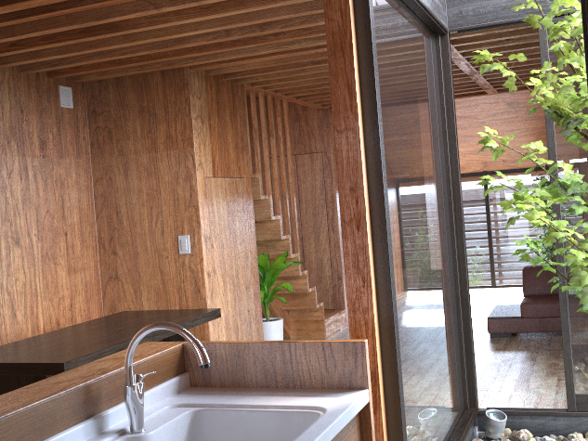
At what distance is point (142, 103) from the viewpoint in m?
5.66

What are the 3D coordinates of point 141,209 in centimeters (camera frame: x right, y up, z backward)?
(-106, 8, -569)

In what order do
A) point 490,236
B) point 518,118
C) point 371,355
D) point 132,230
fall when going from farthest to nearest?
point 490,236 → point 518,118 → point 132,230 → point 371,355

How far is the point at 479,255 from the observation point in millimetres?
11259

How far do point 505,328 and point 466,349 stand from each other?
2520 millimetres

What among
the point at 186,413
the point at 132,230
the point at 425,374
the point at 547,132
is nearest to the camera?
the point at 186,413

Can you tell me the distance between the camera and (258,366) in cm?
238

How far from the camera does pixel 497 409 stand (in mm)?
4879

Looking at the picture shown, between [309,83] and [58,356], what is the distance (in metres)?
3.73

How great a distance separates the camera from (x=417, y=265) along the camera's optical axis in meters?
3.96

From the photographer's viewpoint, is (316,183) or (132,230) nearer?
(132,230)

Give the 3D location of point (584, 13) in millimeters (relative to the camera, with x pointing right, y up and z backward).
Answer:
(976, 698, -2843)

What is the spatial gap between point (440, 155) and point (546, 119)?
63cm

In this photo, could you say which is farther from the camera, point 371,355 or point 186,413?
point 371,355

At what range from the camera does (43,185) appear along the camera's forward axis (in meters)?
5.26

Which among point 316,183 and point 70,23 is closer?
point 70,23

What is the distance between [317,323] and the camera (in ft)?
26.3

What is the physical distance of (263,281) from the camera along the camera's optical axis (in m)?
6.84

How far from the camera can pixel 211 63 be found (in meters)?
5.49

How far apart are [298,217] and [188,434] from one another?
671 cm

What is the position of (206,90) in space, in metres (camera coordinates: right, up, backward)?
(-0.62, 0.92, -5.79)

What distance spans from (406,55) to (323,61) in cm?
183

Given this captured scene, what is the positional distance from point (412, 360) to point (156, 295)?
2.48 m
